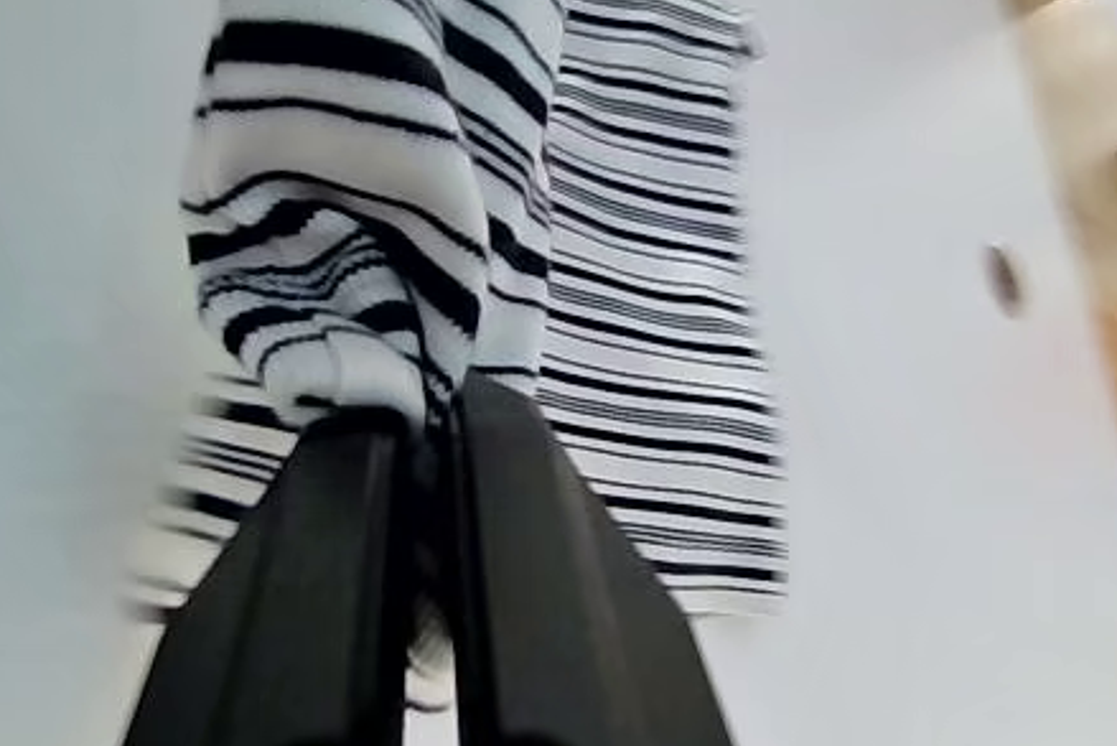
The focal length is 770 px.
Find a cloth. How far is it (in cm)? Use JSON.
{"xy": [385, 146], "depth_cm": 9.5}
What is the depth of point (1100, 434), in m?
0.44
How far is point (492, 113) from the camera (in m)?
0.11
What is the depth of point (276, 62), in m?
0.10
